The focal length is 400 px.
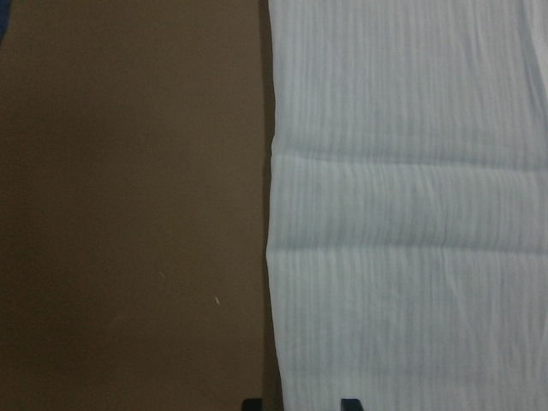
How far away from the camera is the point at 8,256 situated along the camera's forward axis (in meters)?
0.159

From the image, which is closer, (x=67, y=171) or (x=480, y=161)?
(x=67, y=171)

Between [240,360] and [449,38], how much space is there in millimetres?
191

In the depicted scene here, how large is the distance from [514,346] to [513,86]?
0.132 metres

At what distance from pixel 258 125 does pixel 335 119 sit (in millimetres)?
37

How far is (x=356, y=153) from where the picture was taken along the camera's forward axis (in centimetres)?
19.0

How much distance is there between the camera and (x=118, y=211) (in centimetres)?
16.9

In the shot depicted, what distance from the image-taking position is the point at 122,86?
0.588 ft

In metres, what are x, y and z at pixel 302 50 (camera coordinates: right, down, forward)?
(0.014, -0.077, 0.195)

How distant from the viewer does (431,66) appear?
20.4 centimetres

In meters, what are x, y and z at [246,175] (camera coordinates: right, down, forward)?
(-0.013, -0.014, 0.180)

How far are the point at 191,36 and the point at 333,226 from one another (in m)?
0.112

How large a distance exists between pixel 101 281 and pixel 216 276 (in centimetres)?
4.6

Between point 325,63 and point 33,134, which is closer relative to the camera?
point 33,134

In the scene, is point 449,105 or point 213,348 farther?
point 449,105

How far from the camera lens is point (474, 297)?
7.26 inches

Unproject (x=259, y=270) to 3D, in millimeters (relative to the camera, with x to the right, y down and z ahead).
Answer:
(-6, 27, 173)

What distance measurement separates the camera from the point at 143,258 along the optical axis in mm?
167

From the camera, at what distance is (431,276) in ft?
0.602

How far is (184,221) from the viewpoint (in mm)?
172
